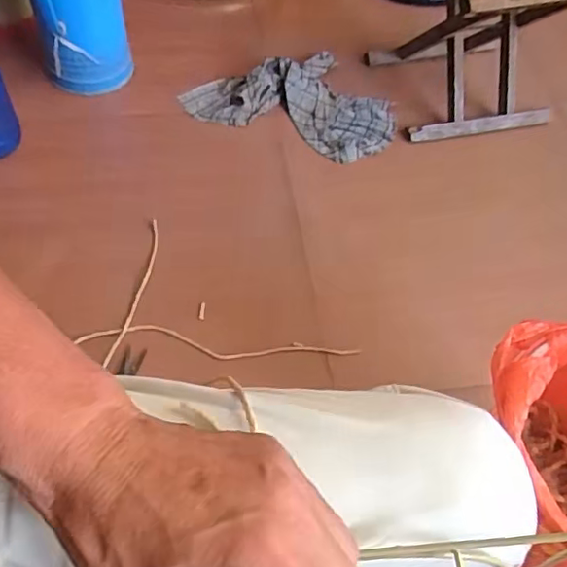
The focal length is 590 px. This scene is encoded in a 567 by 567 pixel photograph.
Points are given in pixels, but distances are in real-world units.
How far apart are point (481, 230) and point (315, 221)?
305 millimetres

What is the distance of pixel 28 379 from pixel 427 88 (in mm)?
1103

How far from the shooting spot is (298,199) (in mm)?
993

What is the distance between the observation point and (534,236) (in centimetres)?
103.2

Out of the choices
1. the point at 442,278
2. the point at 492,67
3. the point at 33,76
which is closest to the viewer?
the point at 442,278

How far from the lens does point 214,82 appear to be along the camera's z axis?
1118 millimetres

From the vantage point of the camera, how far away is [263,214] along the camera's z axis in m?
0.973

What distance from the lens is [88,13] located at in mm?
985

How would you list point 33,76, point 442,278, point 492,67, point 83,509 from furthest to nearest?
point 492,67 > point 33,76 > point 442,278 > point 83,509

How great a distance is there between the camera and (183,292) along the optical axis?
0.896 m

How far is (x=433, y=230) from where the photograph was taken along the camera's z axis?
102.1 cm

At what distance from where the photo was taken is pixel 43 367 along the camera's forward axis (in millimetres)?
250

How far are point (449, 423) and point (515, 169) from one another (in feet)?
2.942

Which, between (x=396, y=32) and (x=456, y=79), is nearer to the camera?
(x=456, y=79)

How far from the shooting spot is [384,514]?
0.299 metres

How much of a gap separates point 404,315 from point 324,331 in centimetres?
13.2

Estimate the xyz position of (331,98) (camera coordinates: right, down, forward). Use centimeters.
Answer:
(9.3, -36.0, 114.3)

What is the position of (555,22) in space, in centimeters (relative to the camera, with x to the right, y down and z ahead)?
(65.3, -62.5, 140.1)

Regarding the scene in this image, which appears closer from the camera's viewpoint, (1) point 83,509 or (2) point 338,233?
(1) point 83,509

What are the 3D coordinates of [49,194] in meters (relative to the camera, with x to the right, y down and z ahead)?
(-0.409, -0.155, 1.031)

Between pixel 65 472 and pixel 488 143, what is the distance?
107.7 centimetres

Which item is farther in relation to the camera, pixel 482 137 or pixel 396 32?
pixel 396 32

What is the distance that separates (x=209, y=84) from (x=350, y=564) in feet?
3.352
